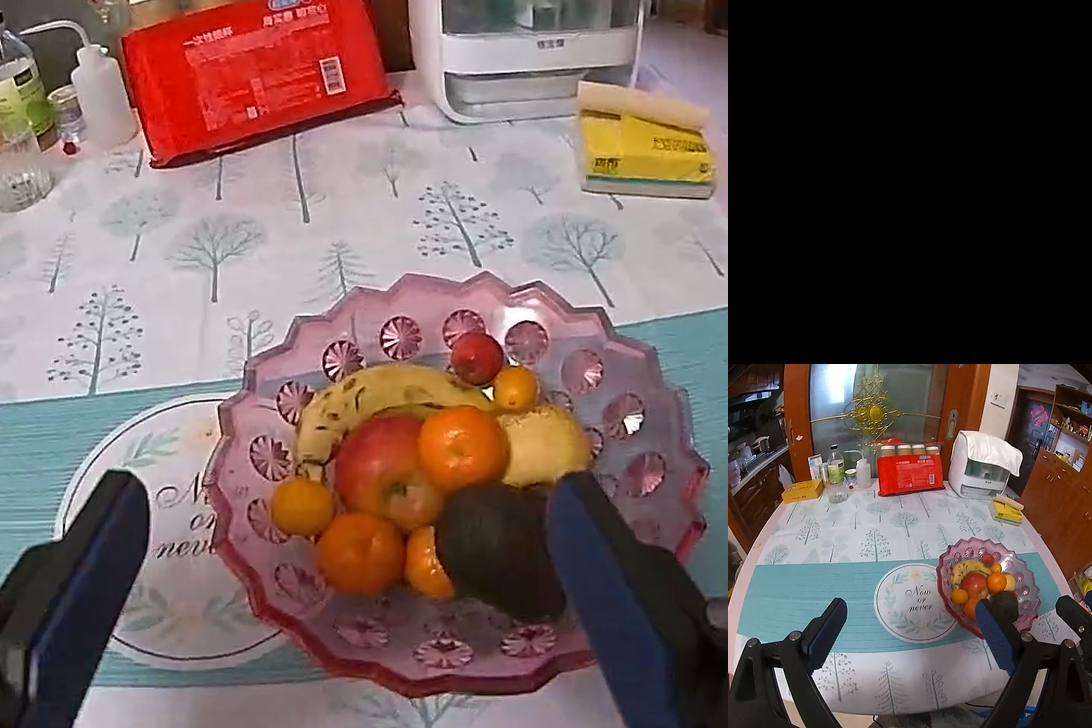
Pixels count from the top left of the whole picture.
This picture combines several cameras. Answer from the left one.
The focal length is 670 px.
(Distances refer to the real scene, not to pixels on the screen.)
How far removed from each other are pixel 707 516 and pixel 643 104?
39.9cm

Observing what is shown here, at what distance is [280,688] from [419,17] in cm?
65.4

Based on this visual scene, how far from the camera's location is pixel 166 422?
466 mm

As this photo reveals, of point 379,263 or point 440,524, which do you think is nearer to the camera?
point 440,524

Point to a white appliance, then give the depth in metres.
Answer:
(537,34), 0.617 metres

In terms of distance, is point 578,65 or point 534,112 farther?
point 534,112

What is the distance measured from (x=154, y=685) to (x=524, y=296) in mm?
337

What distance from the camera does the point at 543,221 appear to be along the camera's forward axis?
585mm

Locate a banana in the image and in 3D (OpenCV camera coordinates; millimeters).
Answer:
(389, 393), at (16, 18, 407)

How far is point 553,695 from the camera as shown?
0.320m

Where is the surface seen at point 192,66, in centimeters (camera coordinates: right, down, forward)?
(-18.2, -31.3, 63.7)

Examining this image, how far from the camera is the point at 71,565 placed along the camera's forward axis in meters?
0.094

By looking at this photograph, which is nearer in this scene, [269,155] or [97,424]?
[97,424]

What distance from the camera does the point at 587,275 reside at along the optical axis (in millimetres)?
533

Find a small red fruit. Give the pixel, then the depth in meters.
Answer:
[476,355], 0.416 meters

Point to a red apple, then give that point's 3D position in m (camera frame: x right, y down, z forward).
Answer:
(389, 469), at (0.014, 0.058, 0.362)

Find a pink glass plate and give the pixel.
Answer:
(661, 436)

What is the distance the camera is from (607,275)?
53.3 centimetres

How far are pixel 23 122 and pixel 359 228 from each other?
0.482 metres

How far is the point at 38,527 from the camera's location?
0.410 metres

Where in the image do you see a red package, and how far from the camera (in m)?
(254, 89), 0.669 m

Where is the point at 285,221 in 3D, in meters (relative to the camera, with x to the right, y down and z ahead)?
(-0.074, -0.134, 0.614)

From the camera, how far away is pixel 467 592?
30.9cm
